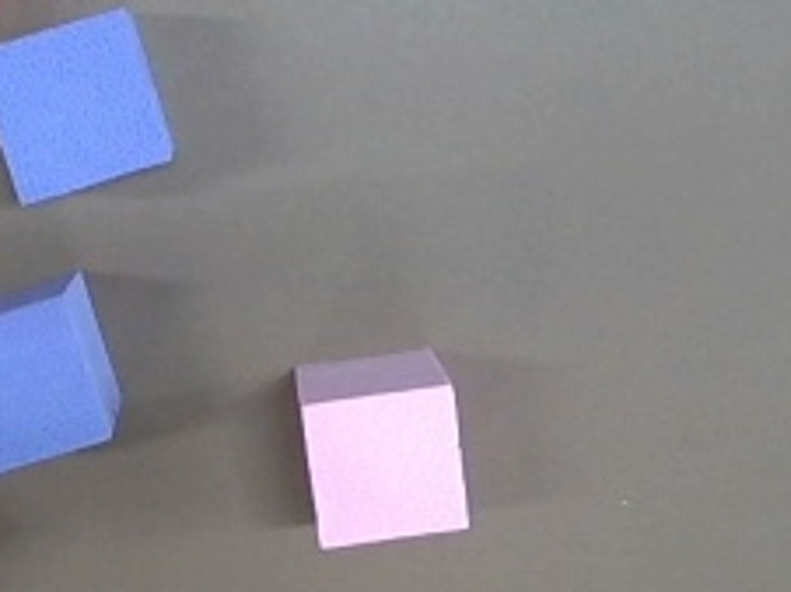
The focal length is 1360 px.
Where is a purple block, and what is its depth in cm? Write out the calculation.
Pixel: (75, 106)
Edge pixels: (50, 31), (99, 184)
Size in the image = √((99 − 50)² + (184 − 31)²) = 161 px
Actual size ≈ 6.0 cm
Depth = focal length × actual size / size in the image = 1360 × 6.0 / 161 = 50.7 cm
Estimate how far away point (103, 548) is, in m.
0.599
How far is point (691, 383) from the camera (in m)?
0.600
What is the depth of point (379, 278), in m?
0.586
